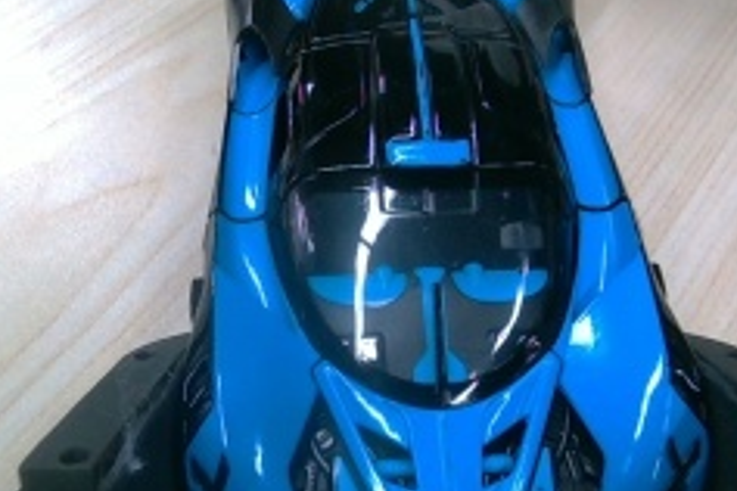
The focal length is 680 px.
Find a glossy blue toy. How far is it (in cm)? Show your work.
Location: (446, 433)
Edges: (197, 330), (679, 330)
Size in the image = 679 - 197 = 482 px
Physical size ~ 5.8 cm
Distance from the camera = focal length * physical size / size in the image = 680 * 5.8 / 482 = 8.2 cm
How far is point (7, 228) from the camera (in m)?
0.129
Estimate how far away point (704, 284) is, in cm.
12.4
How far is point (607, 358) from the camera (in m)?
0.079
